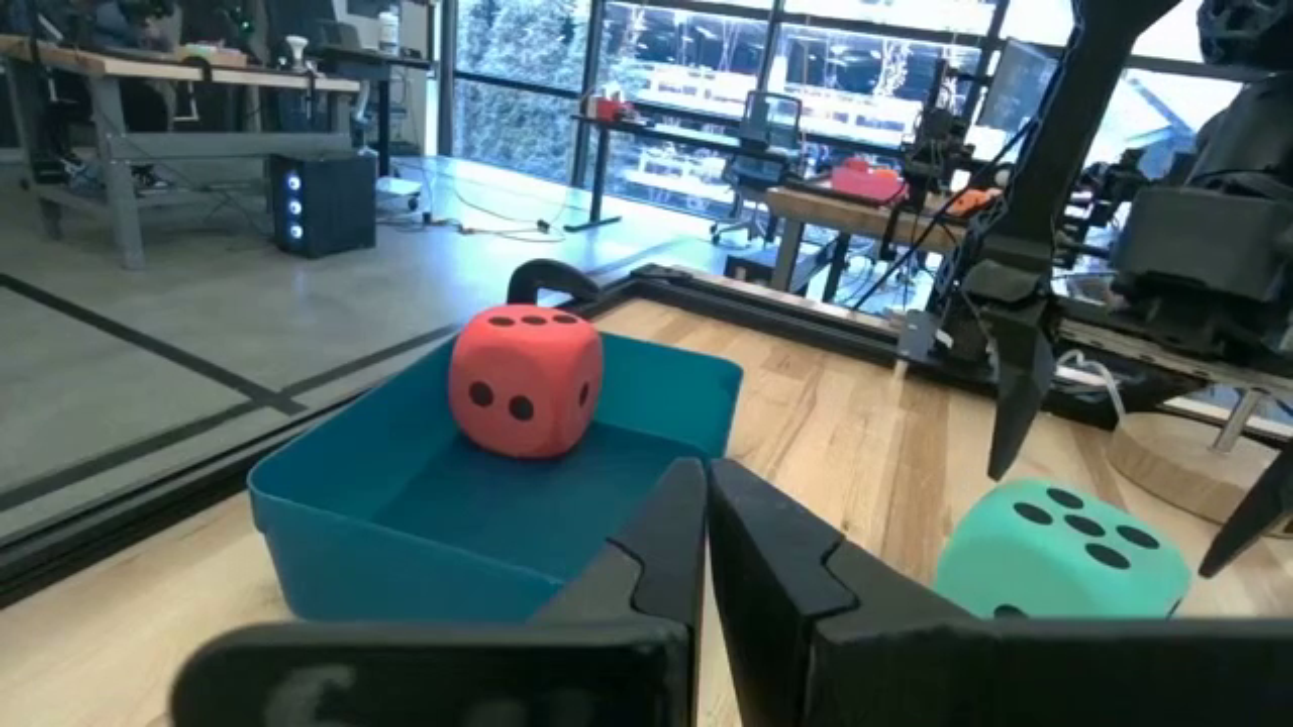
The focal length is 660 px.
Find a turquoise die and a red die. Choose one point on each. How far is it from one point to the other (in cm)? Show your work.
Turquoise die: pixel (1047, 554), depth ≈ 28.0 cm
Red die: pixel (528, 352), depth ≈ 39.2 cm
Gap in the image plane ≈ 26.1 cm
Depth gap = 39.2 - 28.0 = 11.2 cm
Straight-line distance = √(gap in the image plane² + depth gap²) = √(26.1² + 11.2²) = 28.4 cm
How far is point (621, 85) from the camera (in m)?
4.56
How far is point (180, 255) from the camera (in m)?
3.09
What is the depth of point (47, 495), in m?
1.51
